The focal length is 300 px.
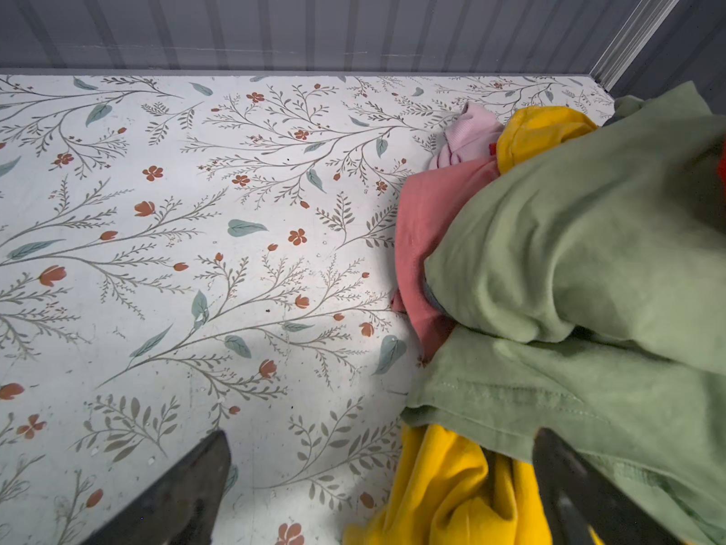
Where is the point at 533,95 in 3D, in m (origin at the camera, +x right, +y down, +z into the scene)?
(0.279, -0.268, 0.481)

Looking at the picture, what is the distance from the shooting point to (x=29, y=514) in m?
0.168

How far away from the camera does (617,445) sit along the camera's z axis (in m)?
0.132

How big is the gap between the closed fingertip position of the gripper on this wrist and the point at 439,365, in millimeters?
105

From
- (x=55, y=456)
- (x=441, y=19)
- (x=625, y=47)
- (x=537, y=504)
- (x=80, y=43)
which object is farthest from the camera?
(x=625, y=47)

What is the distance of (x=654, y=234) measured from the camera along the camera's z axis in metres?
0.138

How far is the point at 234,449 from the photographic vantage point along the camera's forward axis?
19.3 cm

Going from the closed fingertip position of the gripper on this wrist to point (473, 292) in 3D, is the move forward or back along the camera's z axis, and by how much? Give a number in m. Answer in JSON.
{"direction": "forward", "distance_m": 0.086}

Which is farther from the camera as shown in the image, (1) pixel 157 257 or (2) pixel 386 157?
(2) pixel 386 157

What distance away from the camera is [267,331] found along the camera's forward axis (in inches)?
9.15

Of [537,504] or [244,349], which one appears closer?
[537,504]

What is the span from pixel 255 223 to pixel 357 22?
31.9 centimetres

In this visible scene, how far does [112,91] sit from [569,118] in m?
0.459

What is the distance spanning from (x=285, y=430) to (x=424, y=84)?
449 mm

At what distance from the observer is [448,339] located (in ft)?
0.671

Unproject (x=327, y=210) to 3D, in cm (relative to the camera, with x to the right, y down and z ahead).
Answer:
(-3.3, -5.5, 29.8)

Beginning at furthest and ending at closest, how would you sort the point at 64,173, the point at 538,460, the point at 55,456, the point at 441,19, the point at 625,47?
the point at 625,47, the point at 441,19, the point at 64,173, the point at 55,456, the point at 538,460

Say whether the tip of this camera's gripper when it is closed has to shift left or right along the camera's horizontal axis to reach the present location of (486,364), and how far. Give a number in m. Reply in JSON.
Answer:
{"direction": "right", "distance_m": 0.068}

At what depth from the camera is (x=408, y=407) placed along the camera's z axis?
0.604ft

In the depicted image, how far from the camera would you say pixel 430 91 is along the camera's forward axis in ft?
1.430

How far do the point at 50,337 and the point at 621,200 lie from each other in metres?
0.350

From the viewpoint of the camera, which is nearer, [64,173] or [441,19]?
[64,173]

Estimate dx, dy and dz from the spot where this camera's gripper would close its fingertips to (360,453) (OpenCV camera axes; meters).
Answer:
(-0.005, 0.061, 0.107)

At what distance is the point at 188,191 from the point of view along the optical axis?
28.4 centimetres

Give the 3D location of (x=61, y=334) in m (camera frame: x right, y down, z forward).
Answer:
(-0.197, 0.038, 0.212)

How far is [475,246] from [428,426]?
102 millimetres

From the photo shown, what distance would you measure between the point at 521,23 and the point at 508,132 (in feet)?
1.148
